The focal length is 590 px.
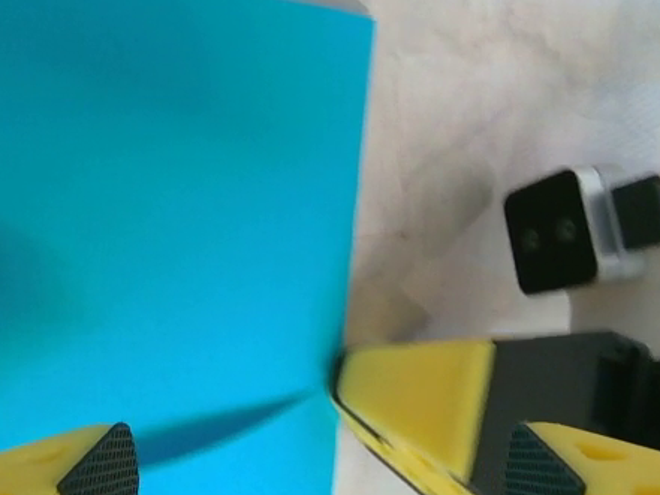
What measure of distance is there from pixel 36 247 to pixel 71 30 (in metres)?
0.04

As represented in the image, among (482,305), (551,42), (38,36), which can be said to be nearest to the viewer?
(38,36)

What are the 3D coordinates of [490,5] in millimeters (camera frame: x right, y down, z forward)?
(52, -79, 189)

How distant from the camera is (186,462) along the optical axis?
14.6 cm

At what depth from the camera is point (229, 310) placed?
0.465 feet

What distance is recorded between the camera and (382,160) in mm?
172

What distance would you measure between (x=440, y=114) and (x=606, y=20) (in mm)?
132

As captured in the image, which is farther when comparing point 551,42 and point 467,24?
point 551,42

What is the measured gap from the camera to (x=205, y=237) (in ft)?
0.43

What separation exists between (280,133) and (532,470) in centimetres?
8.8

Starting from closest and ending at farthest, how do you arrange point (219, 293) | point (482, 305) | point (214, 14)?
point (214, 14) < point (219, 293) < point (482, 305)

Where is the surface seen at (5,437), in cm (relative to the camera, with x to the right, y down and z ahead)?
(-6.2, 3.6, 11.0)

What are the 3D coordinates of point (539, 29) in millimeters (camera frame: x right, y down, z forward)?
(78, -82, 218)

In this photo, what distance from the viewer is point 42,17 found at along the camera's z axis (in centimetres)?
9.2

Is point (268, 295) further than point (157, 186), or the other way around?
point (268, 295)

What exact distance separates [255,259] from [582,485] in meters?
0.09

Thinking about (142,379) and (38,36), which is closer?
(38,36)

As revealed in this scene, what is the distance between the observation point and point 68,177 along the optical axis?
0.340 feet

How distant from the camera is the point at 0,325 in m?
0.10

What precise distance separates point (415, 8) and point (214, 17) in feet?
0.23

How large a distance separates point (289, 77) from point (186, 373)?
0.07 meters

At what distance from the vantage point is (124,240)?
11.6 centimetres

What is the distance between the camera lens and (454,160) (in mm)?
202
